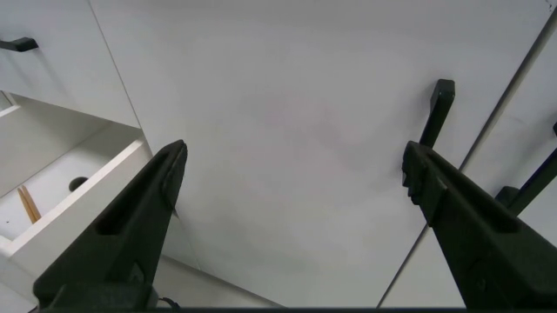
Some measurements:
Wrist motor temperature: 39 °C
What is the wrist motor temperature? 39 °C
What's farther from the viewpoint: point (92, 110) or point (164, 115)? Use a full sentence. From the camera's viewpoint, the farther of point (92, 110) and point (164, 115) is point (92, 110).
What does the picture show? A black two-fingered gripper faces white cabinet fronts with dark handles, beside an open drawer with a few small items inside.
How long would a straight line from point (193, 15) to the door handle @ (439, 109) be? Use a full sentence. Measured point to point, point (193, 15) and the door handle @ (439, 109) are 22.7 centimetres apart.
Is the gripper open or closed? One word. Open
Identify the one closer to the camera: the door handle @ (439, 109) or point (269, 202). Use a full sentence. Out of the door handle @ (439, 109) and point (269, 202), closest to the camera is the door handle @ (439, 109).
